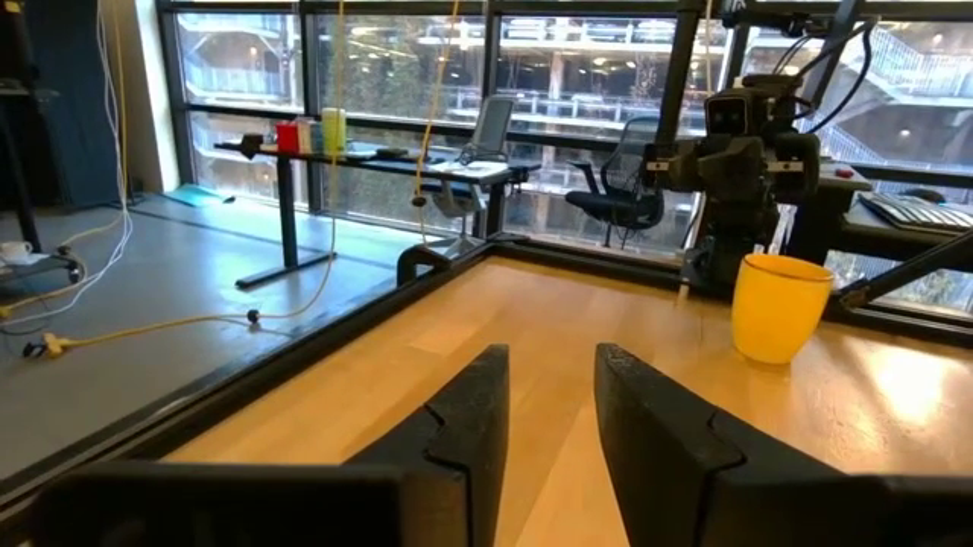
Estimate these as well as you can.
- Actual length of the yellow cup @ (782, 294), please.
- 12 centimetres
